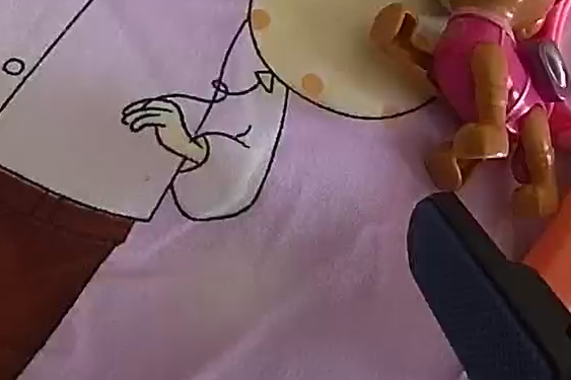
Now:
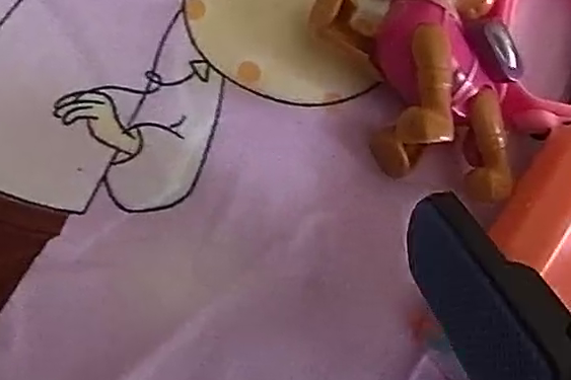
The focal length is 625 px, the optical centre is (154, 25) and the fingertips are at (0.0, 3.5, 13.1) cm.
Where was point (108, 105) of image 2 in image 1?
[175, 113]
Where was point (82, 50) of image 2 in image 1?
[149, 57]
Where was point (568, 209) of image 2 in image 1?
out of view
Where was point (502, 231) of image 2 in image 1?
[546, 246]
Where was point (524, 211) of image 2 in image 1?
[568, 228]
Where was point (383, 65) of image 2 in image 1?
[441, 81]
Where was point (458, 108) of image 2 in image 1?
[511, 126]
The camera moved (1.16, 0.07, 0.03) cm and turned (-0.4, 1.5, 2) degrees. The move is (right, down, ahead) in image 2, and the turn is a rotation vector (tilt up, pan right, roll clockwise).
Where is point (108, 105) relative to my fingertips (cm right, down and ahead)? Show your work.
In image 1: (175, 113)
Lens distortion: small
With the camera's turn undone = (175, 113) rotated by (0.4, -1.5, -2) degrees = (162, 108)
Parallax in x = 162 - 108 = 54 px
Pixels from centre = 162 - 154 = 8 px
Depth = (focal length × move right - pixels from centre × move ahead) / parallax = (625 × 1.16 - 8 × 0.03) / 54 = (725 - 0.24) / 54 = 724.76 / 54 = 13.4 cm
Right of the camera = (x - centre x) × depth / focal length = (108 - 154) × 13.4 / 625 = -1.0 cm
Down from the camera = (y - centre y) × depth / focal length = (105 - 25) × 13.4 / 625 = 1.7 cm
From the fingertips = (right, down, depth) - fingertips = (-1.0, 1.7, 13.4) - (0.0, 3.5, 13.1) = (-1.0, -1.8, 0.3) cm
Would closing now pinch that exact spot? maybe
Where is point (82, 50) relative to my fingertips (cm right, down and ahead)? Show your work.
In image 1: (149, 57)
Lens distortion: small
With the camera's turn undone = (149, 57) rotated by (0.4, -1.5, -2) degrees = (134, 53)
Parallax in x = 134 - 82 = 52 px
Pixels from centre = 134 - 154 = -20 px
Depth = (focal length × move right - pixels from centre × move ahead) / parallax = (625 × 1.16 - (-20) × 0.03) / 52 = (725 - (-0.6)) / 52 = 725.6 / 52 = 14.0 cm
Right of the camera = (x - centre x) × depth / focal length = (82 - 154) × 14.0 / 625 = -1.6 cm
Down from the camera = (y - centre y) × depth / focal length = (50 - 25) × 14.0 / 625 = 0.6 cm
From the fingertips = (right, down, depth) - fingertips = (-1.6, 0.6, 14.0) - (0.0, 3.5, 13.1) = (-1.6, -2.9, 0.9) cm
Would closing now pinch that exact spot? no
